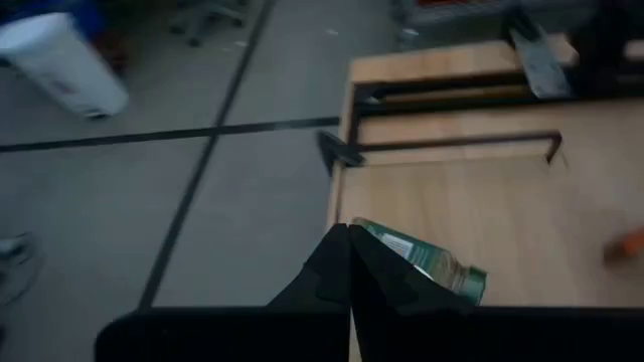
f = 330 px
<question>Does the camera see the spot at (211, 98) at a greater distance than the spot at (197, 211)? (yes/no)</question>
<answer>Yes</answer>
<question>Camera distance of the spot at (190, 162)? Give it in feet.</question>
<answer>6.0 ft</answer>
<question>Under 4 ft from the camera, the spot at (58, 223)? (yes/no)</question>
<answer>No</answer>
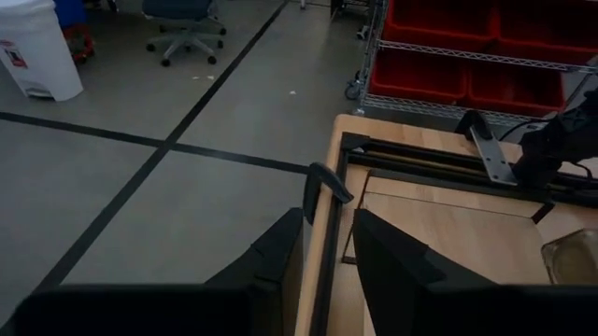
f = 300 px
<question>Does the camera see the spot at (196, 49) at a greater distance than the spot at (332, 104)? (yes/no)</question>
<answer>Yes</answer>
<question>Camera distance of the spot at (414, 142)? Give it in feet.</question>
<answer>2.3 ft</answer>
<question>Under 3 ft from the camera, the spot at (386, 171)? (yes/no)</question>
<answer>Yes</answer>
